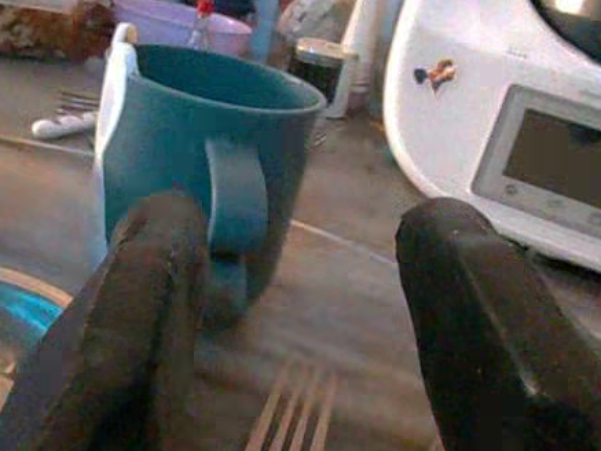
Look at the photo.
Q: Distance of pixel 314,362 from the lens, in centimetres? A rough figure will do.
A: About 21 centimetres.
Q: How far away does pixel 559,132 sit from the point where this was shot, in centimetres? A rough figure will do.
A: Roughly 34 centimetres from the viewpoint.
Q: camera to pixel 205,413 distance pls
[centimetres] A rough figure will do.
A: Maybe 17 centimetres.
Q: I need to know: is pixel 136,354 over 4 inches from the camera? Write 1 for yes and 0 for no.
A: 0
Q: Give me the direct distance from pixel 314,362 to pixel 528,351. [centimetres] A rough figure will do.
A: Best guess: 15 centimetres.
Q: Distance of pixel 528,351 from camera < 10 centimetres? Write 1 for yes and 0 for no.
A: 1
